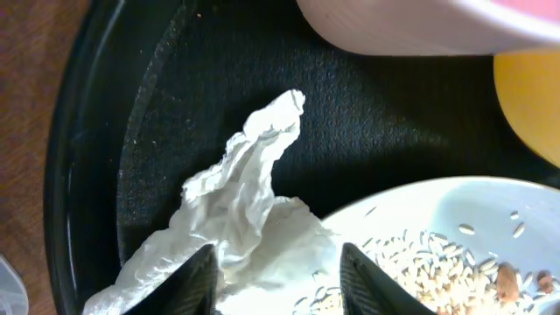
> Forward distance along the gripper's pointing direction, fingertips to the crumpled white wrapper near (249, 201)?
20 millimetres.
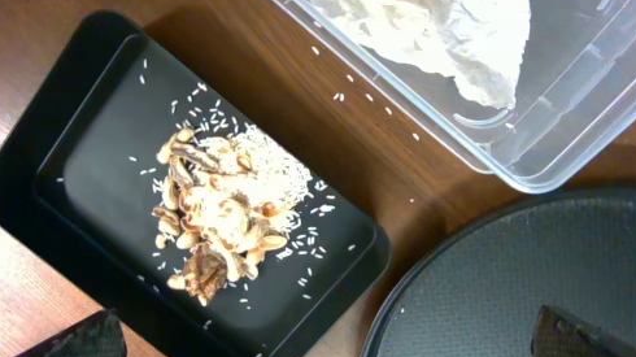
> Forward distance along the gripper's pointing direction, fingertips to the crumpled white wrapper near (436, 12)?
221 millimetres.
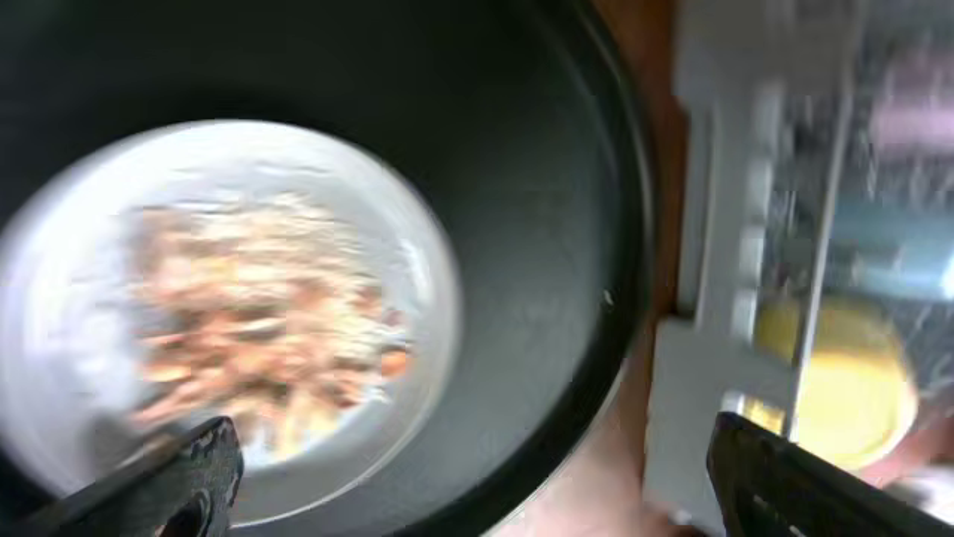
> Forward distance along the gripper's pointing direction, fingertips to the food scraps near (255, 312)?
116 millimetres.
